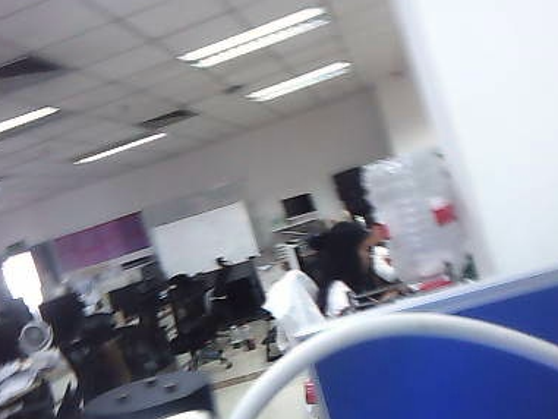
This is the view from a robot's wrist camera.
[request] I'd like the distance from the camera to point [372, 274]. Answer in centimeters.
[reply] 273.5 centimeters
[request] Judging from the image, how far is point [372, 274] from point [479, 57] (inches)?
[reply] 51.2 inches
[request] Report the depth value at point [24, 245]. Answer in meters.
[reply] 5.634 meters
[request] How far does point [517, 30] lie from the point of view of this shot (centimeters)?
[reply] 158.5 centimeters
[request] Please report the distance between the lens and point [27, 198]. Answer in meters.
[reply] 5.763 meters
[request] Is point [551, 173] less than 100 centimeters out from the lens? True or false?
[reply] false
